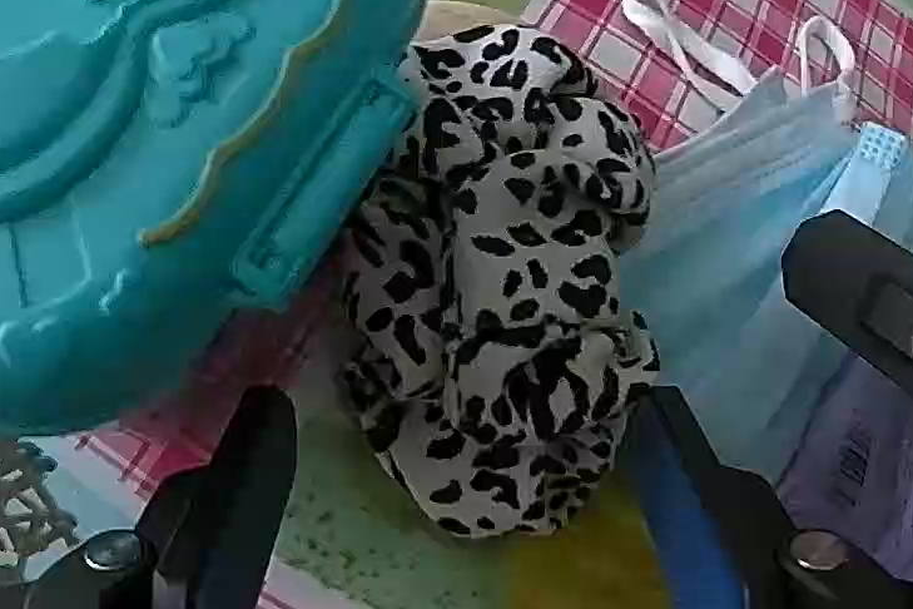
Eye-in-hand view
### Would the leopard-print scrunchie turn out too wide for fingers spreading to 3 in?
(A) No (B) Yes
A

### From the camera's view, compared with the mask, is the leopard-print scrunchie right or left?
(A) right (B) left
B

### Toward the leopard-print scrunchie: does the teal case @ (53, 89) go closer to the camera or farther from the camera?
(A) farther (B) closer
A

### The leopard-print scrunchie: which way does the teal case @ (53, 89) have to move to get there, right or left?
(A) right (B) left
A

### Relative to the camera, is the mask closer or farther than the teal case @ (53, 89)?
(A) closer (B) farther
B

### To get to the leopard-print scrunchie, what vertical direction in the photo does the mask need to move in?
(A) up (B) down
B

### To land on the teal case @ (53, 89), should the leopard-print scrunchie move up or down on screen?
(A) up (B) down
A

